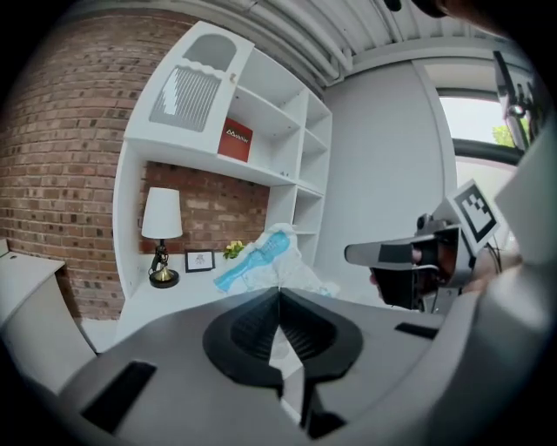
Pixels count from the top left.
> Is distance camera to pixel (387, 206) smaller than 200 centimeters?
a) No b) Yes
b)
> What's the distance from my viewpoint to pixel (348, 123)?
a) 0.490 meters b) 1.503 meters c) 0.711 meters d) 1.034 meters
d)
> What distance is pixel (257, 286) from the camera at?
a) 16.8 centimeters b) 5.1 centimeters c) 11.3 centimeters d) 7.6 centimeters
c)
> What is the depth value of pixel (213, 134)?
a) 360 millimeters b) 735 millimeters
a)
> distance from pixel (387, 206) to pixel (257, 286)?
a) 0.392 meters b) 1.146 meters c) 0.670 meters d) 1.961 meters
b)
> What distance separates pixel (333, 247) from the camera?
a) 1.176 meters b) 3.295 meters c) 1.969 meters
a)
